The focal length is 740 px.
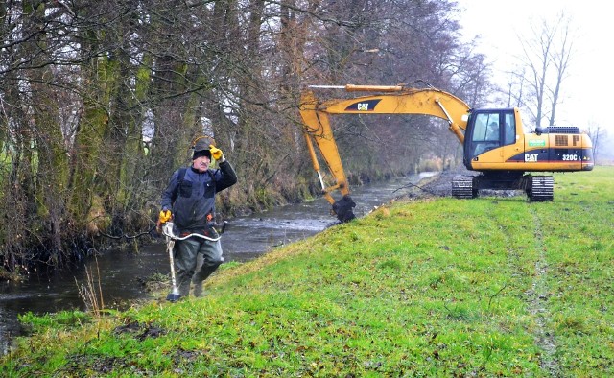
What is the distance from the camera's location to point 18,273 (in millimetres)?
15367

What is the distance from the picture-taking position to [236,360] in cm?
686

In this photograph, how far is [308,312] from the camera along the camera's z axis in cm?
861

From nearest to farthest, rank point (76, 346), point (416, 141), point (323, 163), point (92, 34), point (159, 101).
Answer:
1. point (76, 346)
2. point (92, 34)
3. point (159, 101)
4. point (323, 163)
5. point (416, 141)

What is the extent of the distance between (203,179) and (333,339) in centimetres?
341

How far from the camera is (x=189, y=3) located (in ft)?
46.5

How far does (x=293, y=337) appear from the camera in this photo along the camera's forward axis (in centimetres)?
766

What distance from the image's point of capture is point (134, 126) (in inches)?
768

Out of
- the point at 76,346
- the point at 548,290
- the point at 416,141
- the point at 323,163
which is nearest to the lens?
the point at 76,346

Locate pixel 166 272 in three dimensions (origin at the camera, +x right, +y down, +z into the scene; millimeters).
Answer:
(-3116, 1861, 16344)

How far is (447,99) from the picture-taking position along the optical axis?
2327 centimetres

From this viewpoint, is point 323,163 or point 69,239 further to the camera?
point 323,163

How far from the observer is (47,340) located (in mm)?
8586

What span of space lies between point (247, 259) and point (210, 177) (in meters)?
8.19

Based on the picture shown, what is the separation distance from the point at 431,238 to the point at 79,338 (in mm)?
8259

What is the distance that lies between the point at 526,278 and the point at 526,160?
1285 centimetres

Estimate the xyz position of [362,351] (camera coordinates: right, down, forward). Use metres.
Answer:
(0.54, 1.59, 7.22)

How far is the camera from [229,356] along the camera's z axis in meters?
6.99

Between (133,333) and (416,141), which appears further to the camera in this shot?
(416,141)

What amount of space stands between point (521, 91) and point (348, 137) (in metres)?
39.2

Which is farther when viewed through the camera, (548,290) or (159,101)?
(159,101)

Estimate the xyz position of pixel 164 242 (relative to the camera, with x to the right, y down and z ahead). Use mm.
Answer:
(-4170, 1558, 21578)

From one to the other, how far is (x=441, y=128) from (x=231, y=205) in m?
33.1
